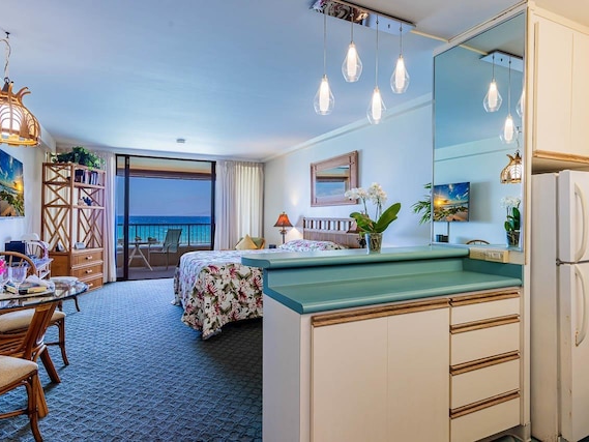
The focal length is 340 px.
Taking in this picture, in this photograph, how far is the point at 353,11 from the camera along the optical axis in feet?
6.77

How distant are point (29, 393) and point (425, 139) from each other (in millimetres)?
3850

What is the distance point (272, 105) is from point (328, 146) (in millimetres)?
1628

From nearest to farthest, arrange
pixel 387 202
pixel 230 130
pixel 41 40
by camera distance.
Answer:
pixel 41 40 → pixel 387 202 → pixel 230 130

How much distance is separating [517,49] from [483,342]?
1762mm

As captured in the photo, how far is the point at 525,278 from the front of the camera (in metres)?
2.08

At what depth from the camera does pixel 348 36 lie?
95.4 inches

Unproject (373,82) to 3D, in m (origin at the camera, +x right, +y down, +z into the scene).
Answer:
(0.73, -1.30, 3.21)

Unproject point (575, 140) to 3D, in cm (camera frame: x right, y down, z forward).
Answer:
(180, -52, 226)

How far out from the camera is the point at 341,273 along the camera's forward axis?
6.31 ft

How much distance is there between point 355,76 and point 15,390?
127 inches

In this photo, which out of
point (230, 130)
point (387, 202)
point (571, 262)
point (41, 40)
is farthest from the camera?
point (230, 130)

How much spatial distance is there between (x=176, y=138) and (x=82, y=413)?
4249 millimetres

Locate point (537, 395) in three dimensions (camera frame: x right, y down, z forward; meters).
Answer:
(1.45, 1.04, 2.08)

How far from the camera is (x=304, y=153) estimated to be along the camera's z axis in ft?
19.6

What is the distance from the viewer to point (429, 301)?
5.73 ft

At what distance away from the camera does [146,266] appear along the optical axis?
813cm

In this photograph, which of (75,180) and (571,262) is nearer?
(571,262)

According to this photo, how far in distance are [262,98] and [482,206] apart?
241cm

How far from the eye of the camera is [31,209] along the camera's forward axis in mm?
4905

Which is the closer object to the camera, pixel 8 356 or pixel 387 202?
pixel 8 356

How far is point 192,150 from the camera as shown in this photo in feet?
21.2

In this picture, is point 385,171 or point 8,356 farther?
point 385,171
